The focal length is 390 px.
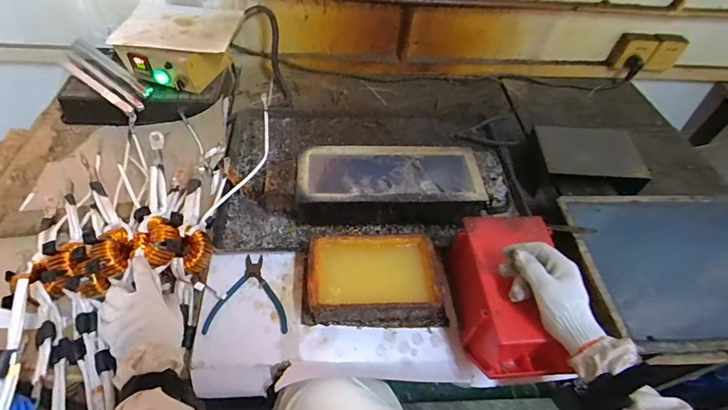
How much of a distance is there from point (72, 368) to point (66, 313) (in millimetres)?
94

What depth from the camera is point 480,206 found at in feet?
2.369

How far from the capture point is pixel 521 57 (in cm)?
123.7

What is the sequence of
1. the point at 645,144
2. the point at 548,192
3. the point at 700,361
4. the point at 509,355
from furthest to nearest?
the point at 645,144 → the point at 548,192 → the point at 700,361 → the point at 509,355

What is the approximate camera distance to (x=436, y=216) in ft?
2.526

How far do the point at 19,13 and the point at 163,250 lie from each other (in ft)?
2.950

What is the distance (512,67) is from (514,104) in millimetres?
142

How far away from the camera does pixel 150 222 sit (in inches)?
23.61

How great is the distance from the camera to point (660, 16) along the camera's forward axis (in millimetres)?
1089

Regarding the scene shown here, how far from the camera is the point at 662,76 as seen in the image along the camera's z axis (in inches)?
52.04

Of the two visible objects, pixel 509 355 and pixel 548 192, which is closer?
pixel 509 355

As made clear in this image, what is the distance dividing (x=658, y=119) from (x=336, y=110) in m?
0.917

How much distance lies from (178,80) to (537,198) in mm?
873

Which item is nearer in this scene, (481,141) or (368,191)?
(368,191)

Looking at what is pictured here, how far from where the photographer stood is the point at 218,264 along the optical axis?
2.205 feet

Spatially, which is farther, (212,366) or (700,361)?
(700,361)

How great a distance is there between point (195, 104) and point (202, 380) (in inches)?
24.70

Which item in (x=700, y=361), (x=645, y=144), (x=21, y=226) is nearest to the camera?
(x=700, y=361)

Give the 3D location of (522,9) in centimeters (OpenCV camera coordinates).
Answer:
(44.4, -54.7, 108.2)

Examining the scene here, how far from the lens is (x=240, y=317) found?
0.607 meters

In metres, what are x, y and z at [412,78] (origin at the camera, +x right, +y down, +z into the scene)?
(0.142, -0.370, 1.134)

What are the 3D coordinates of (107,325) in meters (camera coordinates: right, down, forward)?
(-0.331, 0.155, 0.499)

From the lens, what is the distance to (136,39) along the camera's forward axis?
0.853 meters
